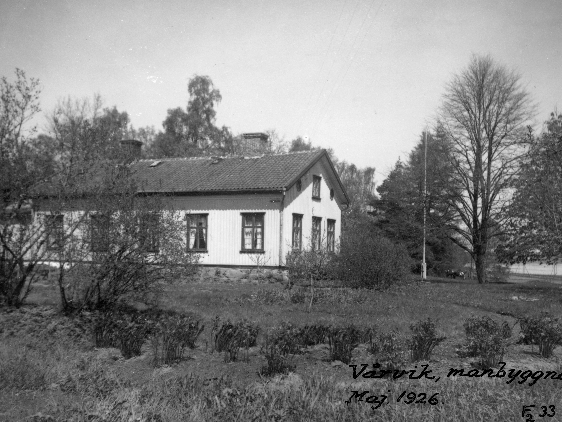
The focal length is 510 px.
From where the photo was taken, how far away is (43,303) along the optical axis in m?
11.2

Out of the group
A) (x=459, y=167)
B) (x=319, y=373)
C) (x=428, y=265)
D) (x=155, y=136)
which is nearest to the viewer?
(x=319, y=373)

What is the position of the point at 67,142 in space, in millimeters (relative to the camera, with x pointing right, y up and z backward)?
(-4584, 1460, -10914)

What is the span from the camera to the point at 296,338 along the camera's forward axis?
6.98 metres

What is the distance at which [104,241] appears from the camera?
378 inches

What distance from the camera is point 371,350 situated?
7171 mm

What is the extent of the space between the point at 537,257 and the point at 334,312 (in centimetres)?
1219

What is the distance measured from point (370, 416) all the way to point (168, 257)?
611 centimetres

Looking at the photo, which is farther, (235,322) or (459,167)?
(459,167)

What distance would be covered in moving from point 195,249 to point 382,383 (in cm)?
1826

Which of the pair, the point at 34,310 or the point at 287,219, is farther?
the point at 287,219

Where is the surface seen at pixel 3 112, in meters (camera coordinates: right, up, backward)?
(-5.53, 1.95, -10.13)

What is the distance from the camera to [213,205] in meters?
23.7

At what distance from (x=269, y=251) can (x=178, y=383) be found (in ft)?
55.9

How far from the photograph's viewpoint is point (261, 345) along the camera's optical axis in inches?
269

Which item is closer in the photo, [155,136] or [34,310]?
[34,310]

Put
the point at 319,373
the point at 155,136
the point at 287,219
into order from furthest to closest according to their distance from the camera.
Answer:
the point at 155,136 → the point at 287,219 → the point at 319,373

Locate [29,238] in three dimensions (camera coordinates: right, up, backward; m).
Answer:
(-4.99, -0.54, -10.07)

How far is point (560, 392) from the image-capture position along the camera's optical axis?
5657 mm

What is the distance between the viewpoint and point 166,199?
11.8 meters

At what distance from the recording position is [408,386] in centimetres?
573

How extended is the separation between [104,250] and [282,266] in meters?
13.1

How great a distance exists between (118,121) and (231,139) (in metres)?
10.2
